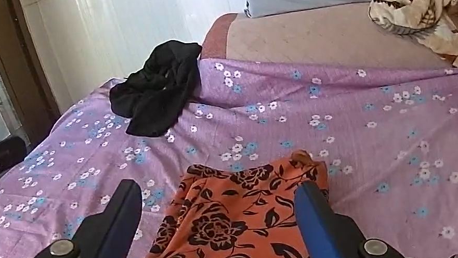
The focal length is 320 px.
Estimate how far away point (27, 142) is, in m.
1.239
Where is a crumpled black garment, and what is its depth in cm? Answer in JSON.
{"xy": [158, 92], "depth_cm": 88.5}
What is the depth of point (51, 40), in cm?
138.2
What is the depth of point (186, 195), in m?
0.472
